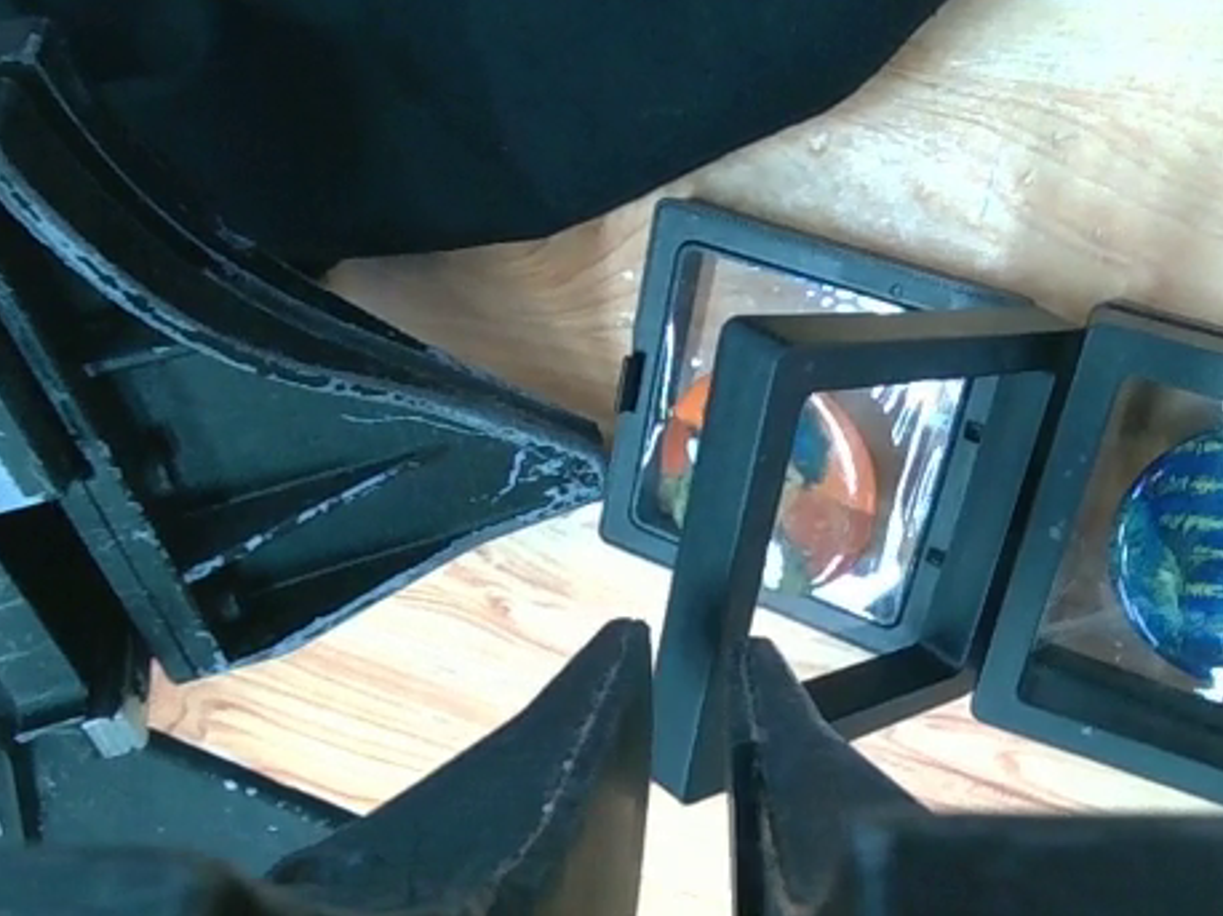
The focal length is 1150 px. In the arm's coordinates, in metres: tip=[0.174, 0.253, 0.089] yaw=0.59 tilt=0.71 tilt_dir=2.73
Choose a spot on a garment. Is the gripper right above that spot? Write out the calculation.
Garment: pixel (423, 60)
Where the gripper would land: (862, 505)
Offset right in the image ≈ -0.070 m
Offset up in the image ≈ 0.077 m
Image right, in the arm's axes = (cos(yaw), sin(yaw)) = (cos(0.59), sin(0.59)) = (0.831, 0.556)
Image up, in the arm's axes = (-sin(yaw), cos(yaw)) = (-0.556, 0.831)
Move = offset right * image right + offset up * image up = -0.070 * (0.831, 0.556) + 0.077 * (-0.556, 0.831) = (-0.101, 0.025) m
Goal = tip + move = (0.174, 0.253) + (-0.101, 0.025) = (0.073, 0.278) m
Length of the move = sqrt((-0.101)^2 + 0.025^2) = 0.104 m
Lined up (within 0.02 m)? 0.104 >= 0.02, so no
